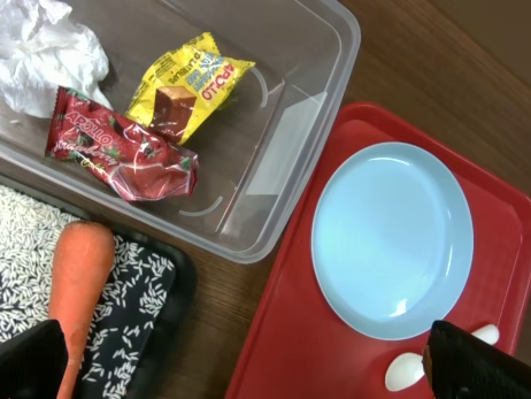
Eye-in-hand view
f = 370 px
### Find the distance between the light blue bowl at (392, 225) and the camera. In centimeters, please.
Its depth is about 37.1 cm.

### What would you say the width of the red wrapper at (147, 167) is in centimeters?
I'd estimate 4.8 cm.

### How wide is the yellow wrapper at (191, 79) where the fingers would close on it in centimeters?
Maybe 5.4 cm.

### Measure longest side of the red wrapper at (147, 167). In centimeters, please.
I'd guess 10.6 cm.

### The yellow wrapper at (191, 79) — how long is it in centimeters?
8.0 cm or so.

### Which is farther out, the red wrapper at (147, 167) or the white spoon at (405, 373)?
The white spoon, it's more distant.

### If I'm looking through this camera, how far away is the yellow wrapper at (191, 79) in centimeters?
The depth is 27.5 cm.

